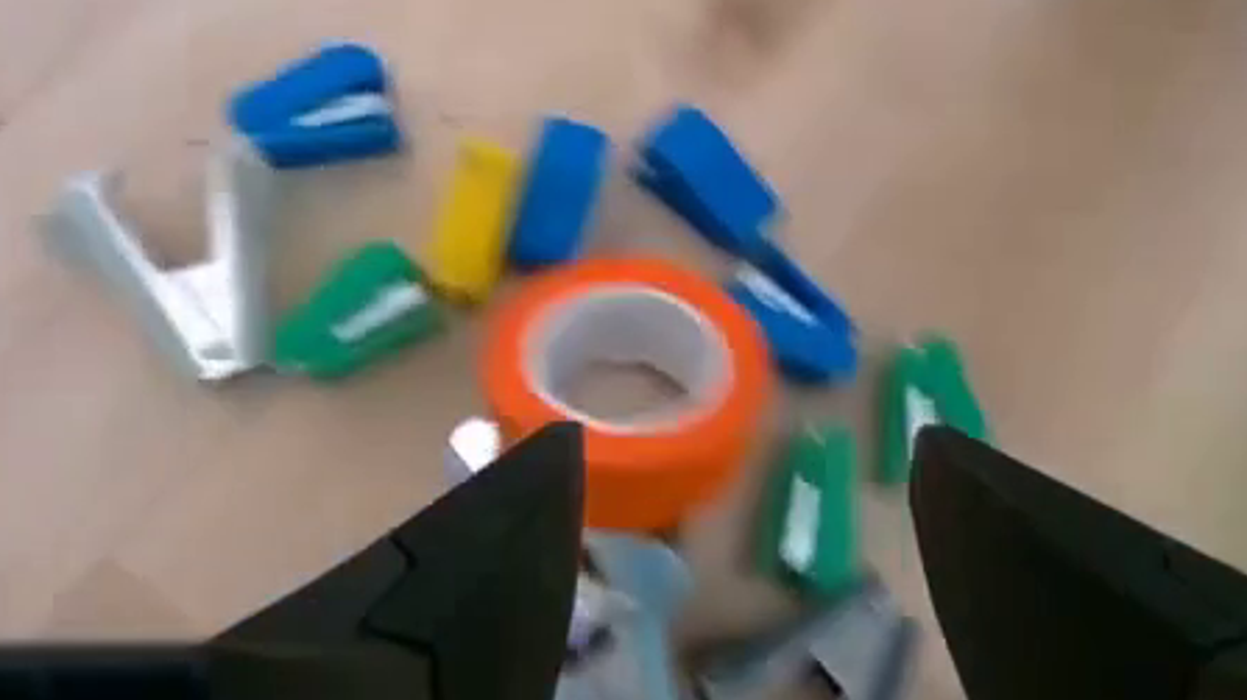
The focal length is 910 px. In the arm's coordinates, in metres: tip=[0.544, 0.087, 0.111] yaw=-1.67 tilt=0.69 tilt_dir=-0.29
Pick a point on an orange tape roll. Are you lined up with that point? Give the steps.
Orange tape roll: at (620, 383)
Going straight down, the gripper lands at: (660, 533)
Offset right in the picture ~ -0.006 m
Offset up in the picture ~ 0.040 m
Picture right, in the arm's axes = (cos(yaw), sin(yaw)) = (cos(-1.67), sin(-1.67)) = (-0.099, -0.995)
Picture up, in the arm's axes = (-sin(yaw), cos(yaw)) = (0.995, -0.099)
Move = offset right * picture right + offset up * picture up = -0.006 * (-0.099, -0.995) + 0.040 * (0.995, -0.099) = (0.040, 0.002) m
Goal = tip + move = (0.544, 0.087) + (0.040, 0.002) = (0.584, 0.089) m
Length of the move = sqrt(0.040**2 + 0.002**2) = 0.040 m
Lined up (within 0.02 m)? 0.040 >= 0.02, so no
